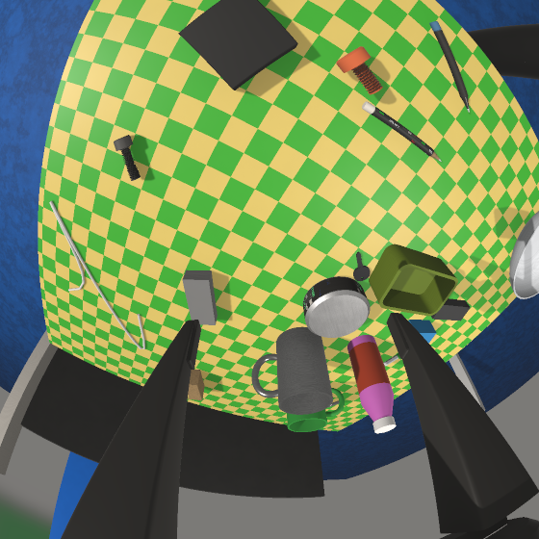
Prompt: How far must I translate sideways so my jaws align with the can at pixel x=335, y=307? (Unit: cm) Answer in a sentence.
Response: Lining my fingers up with the can at pixel x=335, y=307 takes a sideways move of 7.1 centimeters right.

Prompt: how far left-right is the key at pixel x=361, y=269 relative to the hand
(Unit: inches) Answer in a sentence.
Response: The lateral offset of the key at pixel x=361, y=269 from the gripper fingertips is 4.2 inches right.

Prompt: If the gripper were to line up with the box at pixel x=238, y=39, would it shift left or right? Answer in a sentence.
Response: To bring the tool in line with the box at pixel x=238, y=39, nudge it left.

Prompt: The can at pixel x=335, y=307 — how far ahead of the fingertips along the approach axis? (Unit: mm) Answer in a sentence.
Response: Looking down the gripper's axis, the fingertips are behind the can at pixel x=335, y=307 by 139 millimeters.

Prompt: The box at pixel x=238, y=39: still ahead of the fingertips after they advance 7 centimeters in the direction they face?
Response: Yes

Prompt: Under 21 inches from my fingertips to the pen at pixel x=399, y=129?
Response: Yes

